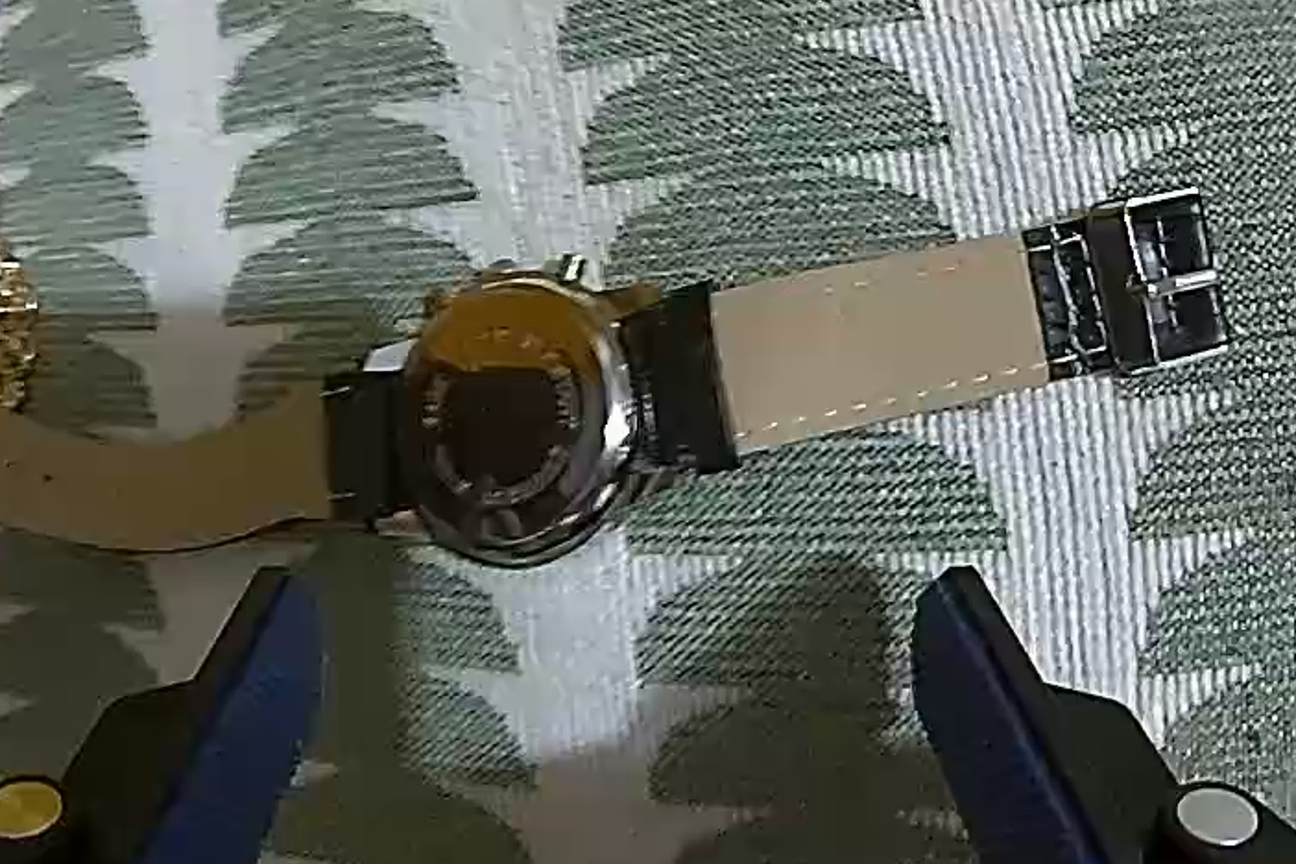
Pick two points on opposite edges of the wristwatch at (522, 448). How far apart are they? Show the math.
Actual size ≈ 3.9 cm
Endpoints: (502, 269), (535, 564)
Size in pixels = √((535 − 502)² + (564 − 269)²) = 297 px
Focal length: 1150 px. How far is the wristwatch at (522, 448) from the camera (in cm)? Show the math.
Depth = focal length × actual size / size in pixels = 1150 × 3.9 / 297 = 15.1 cm
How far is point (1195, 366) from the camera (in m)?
0.124
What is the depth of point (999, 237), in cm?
12.9
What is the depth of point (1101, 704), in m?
0.089
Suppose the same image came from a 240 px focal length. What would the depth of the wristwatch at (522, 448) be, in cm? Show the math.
Depth = focal length × actual size / size in pixels = 240 × 3.9 / 297 = 3.2 cm
